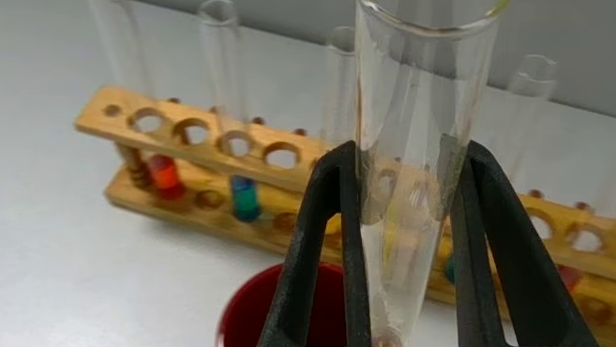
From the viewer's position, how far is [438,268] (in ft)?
1.291

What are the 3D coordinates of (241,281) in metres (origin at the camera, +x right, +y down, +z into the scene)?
(-0.043, 0.072, 0.408)

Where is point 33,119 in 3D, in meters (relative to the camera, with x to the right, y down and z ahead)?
(-0.219, -0.043, 0.508)

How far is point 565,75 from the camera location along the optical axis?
0.490 m

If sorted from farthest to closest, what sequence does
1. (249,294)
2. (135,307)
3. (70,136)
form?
1. (70,136)
2. (135,307)
3. (249,294)

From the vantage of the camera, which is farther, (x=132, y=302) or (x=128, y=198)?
(x=128, y=198)

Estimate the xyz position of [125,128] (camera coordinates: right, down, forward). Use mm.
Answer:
(-110, -27, 379)

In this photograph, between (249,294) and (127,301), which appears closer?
(249,294)

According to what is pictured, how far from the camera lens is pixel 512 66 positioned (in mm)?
504

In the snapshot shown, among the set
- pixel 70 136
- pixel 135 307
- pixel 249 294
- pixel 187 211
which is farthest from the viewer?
pixel 70 136

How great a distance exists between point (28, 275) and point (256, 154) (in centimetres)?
18.0

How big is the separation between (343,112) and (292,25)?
28.0cm

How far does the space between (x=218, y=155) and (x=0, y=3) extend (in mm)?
380

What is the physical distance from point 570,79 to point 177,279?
347 mm

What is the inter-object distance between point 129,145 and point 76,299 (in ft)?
0.343

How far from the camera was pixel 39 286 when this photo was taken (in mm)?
409

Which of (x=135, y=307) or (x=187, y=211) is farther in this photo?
(x=187, y=211)

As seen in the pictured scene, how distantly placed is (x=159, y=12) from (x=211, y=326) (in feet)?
1.113

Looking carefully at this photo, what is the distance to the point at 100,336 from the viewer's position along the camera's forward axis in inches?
15.17

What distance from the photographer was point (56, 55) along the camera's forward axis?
561 mm

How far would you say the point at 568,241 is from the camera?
321 mm

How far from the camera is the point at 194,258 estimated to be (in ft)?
1.378

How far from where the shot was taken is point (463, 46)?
9.3 cm
